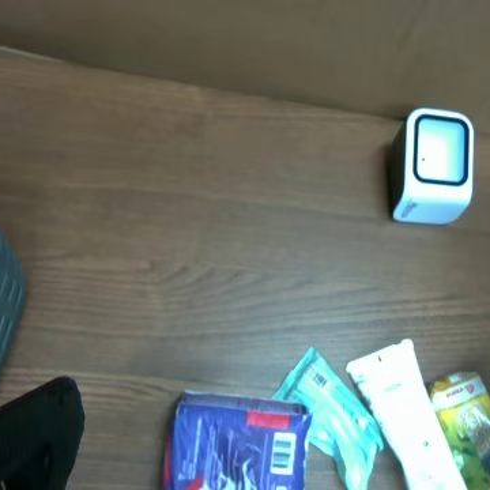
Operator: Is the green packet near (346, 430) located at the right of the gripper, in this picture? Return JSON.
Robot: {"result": true}
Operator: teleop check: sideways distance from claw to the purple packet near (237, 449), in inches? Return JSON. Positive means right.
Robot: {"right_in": -2.3}
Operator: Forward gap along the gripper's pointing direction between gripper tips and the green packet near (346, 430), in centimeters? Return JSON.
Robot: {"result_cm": 24.0}
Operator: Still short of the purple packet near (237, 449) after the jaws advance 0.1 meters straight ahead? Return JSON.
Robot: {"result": true}
